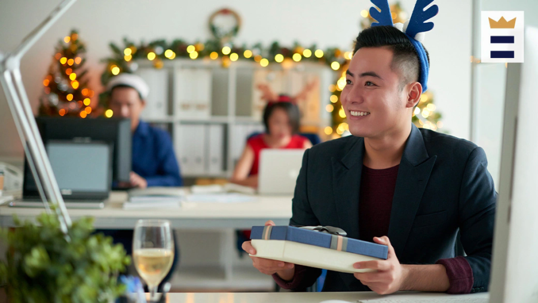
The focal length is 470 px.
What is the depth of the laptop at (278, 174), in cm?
263.7
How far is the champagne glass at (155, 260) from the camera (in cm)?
78.3
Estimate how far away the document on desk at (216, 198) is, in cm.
240.4
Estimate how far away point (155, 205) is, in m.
2.115
